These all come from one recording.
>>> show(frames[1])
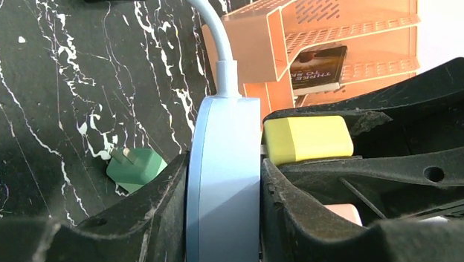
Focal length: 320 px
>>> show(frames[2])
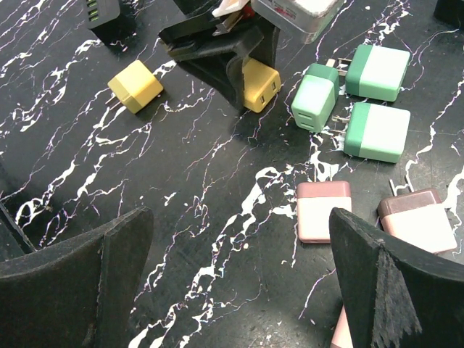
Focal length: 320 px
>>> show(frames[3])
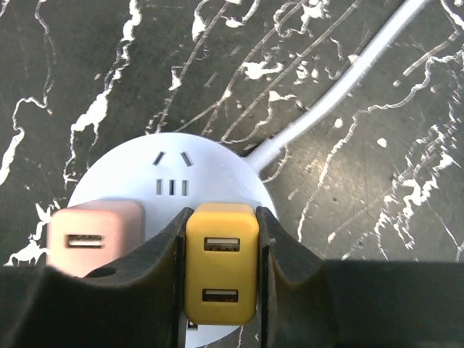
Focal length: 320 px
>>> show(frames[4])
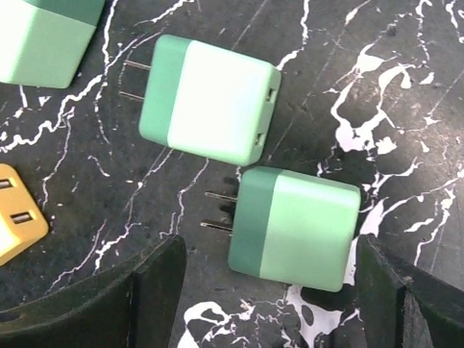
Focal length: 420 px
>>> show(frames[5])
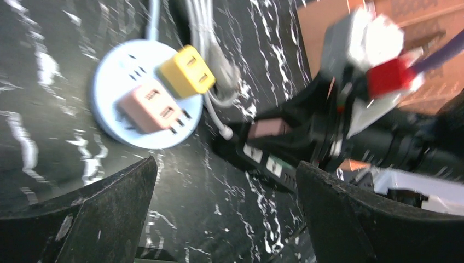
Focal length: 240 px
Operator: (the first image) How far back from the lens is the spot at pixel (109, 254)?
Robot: 1.9 in.
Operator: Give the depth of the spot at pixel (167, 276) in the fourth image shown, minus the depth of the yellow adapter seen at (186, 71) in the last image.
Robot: -3.1 in.
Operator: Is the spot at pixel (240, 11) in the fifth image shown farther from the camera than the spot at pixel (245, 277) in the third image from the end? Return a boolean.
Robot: True
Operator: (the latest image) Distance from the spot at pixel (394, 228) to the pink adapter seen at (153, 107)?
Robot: 6.8 in.
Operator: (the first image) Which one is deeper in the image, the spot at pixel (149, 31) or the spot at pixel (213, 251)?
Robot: The spot at pixel (149, 31).
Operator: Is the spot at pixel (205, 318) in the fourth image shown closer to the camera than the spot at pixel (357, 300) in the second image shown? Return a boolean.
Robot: False
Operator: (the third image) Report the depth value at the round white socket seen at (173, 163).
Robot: 6.1 in.
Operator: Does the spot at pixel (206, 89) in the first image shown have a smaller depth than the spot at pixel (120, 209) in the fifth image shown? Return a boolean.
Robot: False
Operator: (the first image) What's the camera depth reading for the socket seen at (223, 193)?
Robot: 4.7 in.
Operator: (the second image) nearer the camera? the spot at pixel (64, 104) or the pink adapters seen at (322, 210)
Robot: The pink adapters seen at (322, 210).
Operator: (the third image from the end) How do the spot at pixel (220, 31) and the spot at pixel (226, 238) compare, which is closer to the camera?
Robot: The spot at pixel (226, 238).
